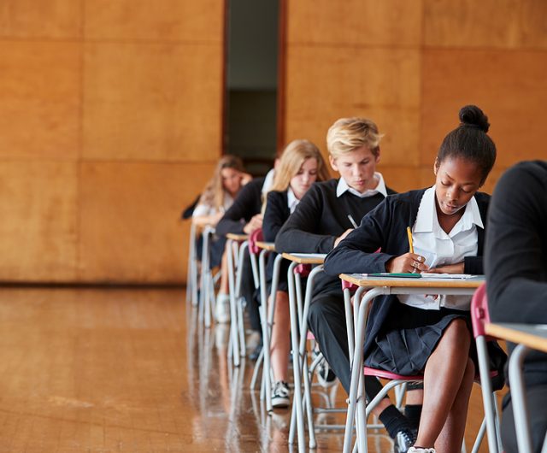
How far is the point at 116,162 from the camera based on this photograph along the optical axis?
14.8 meters

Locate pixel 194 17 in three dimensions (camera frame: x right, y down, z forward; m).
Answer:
(-0.75, -1.98, 14.68)

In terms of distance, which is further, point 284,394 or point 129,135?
point 129,135

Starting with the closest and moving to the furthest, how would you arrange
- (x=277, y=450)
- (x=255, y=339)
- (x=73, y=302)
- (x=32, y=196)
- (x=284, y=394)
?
(x=277, y=450), (x=284, y=394), (x=255, y=339), (x=73, y=302), (x=32, y=196)

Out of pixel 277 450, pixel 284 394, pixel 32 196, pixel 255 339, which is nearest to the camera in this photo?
pixel 277 450

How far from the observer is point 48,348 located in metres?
8.58

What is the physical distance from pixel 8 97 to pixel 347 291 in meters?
10.8

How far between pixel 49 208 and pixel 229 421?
360 inches

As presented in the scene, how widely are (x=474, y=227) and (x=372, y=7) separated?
10.9 m

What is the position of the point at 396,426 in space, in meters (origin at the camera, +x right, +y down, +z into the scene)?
(0.33, 0.54, 4.19)

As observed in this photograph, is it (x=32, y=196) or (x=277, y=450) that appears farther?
(x=32, y=196)

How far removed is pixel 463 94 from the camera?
15.1m

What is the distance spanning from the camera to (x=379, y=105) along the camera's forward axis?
1488 cm

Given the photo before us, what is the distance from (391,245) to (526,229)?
5.06 feet

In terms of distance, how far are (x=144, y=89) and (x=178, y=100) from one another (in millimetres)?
333

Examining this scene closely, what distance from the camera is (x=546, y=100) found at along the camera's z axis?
15.1m

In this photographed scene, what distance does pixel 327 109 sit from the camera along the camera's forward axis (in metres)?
14.9

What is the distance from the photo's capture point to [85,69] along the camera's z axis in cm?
1461

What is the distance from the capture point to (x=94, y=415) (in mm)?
5927

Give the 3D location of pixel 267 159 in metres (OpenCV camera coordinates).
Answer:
(-0.06, -0.64, 14.86)

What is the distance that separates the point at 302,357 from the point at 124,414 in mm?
1111

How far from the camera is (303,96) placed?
48.7 ft

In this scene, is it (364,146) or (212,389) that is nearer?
(364,146)
